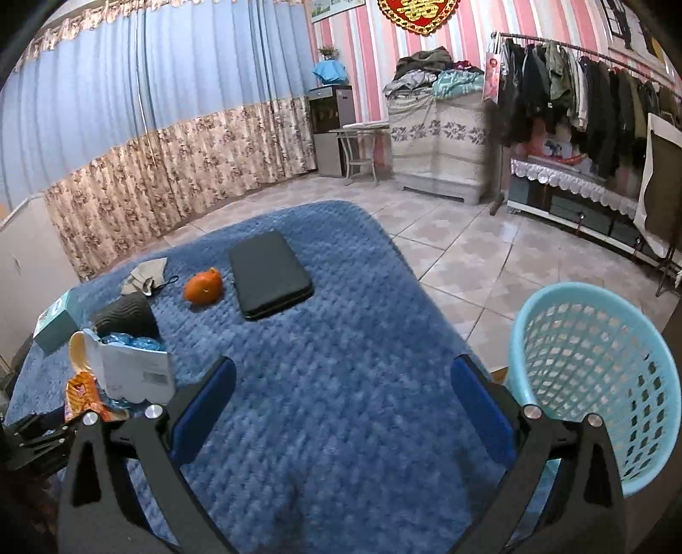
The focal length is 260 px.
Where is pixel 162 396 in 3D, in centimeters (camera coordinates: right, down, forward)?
(-15.2, 9.8, 16.7)

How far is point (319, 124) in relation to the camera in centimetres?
246.5

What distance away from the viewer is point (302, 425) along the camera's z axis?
158mm

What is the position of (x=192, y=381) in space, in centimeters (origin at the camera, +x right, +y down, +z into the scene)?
(-13.2, 8.9, 19.1)

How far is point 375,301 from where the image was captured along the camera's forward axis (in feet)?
0.81

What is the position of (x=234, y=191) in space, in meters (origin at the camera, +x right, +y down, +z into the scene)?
(-1.102, -0.904, 2.403)

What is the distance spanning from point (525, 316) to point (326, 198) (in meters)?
2.05

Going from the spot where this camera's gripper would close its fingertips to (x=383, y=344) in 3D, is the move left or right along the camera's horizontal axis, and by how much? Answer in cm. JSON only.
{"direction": "right", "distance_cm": 3.2}

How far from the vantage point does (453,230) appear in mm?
1415

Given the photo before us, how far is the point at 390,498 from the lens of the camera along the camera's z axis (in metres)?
0.11

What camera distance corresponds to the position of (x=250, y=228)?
40.4cm

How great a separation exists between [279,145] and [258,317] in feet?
9.04

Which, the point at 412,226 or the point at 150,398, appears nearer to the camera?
the point at 150,398

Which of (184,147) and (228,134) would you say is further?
(228,134)

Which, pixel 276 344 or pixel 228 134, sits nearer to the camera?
pixel 276 344

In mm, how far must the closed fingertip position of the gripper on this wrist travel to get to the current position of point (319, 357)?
80

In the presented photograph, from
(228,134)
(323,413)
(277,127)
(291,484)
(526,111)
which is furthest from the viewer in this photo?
(277,127)

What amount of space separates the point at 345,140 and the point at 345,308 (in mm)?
2585

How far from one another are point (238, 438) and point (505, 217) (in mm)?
1882

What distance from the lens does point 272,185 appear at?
2.67 m

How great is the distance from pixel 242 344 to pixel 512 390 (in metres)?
0.23

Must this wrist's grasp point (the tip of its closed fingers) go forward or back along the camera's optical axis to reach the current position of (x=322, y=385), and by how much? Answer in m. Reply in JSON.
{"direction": "forward", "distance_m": 0.054}

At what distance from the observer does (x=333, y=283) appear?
0.27 m

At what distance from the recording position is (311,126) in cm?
255.2

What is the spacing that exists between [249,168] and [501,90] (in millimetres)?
2351

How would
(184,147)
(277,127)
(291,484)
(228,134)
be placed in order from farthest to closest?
(277,127)
(228,134)
(184,147)
(291,484)

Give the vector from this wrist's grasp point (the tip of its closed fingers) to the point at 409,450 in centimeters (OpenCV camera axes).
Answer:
(4.0, 6.8, 0.4)
